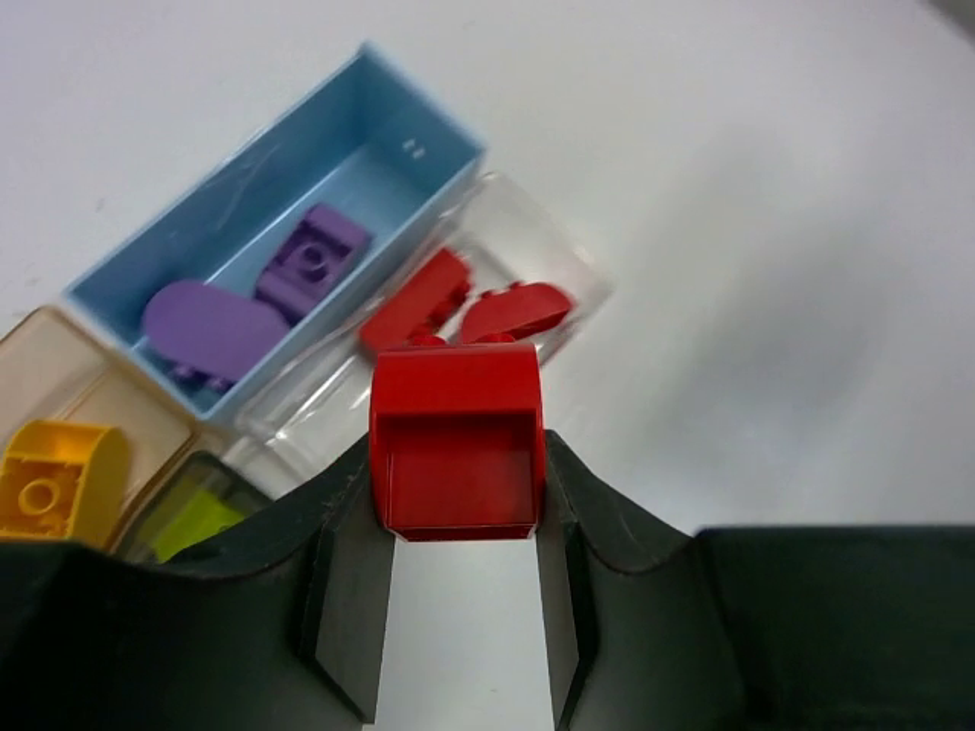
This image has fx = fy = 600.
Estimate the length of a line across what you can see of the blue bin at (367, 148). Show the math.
True size ≈ 8.0 cm
Edge pixels: (223, 165), (354, 309)
Apparent size = √((354 - 223)² + (309 - 165)²) = 195 px
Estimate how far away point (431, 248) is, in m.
0.310
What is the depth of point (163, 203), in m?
0.309
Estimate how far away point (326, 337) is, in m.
0.271
